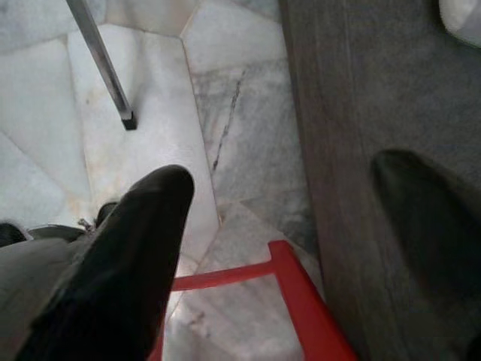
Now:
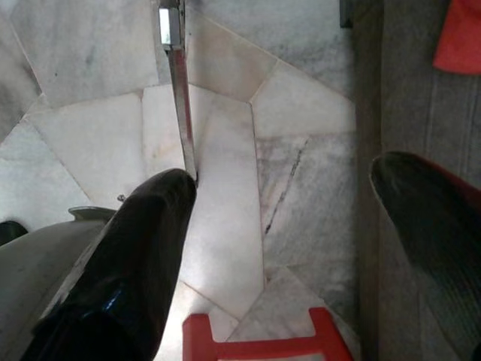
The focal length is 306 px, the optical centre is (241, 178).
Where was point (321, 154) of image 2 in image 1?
[260, 83]
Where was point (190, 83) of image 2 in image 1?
[114, 24]
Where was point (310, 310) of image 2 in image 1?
[269, 244]
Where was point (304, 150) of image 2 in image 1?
[243, 80]
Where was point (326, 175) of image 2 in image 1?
[268, 104]
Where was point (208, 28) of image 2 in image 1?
out of view
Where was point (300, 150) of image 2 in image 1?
[238, 81]
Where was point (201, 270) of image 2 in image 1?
hidden
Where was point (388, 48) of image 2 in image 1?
out of view
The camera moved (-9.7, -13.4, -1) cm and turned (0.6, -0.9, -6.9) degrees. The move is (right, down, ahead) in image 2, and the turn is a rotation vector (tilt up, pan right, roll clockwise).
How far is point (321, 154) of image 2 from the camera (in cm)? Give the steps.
Same point in image 1: (260, 83)
Lens distortion: small
Without the rotation = (260, 83) rotated by (-0.6, 0.9, 6.9) degrees = (276, 90)
Shift in y = 90 − 154 = -64 px
Pixels from centre = 90 − 178 = -88 px
Depth = (focal length × move down − pixels from centre × move ahead) ÷ shift = (306 × (-13.4) − (-88) × (-1)) ÷ (-64) = (-4100.4 − 88) ÷ (-64) = -4188.4 ÷ (-64) = 65.4 cm
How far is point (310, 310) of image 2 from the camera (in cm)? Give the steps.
Same point in image 1: (269, 244)
Lens distortion: small
Without the rotation = (269, 244) rotated by (-0.6, 0.9, 6.9) degrees = (266, 251)
Shift in y = 251 − 310 = -59 px
Pixels from centre = 251 − 178 = 73 px
Depth = (focal length × move down − pixels from centre × move ahead) ÷ shift = (306 × (-13.4) − 73 × (-1)) ÷ (-59) = (-4100.4 − (-73)) ÷ (-59) = -4027.4 ÷ (-59) = 68.3 cm
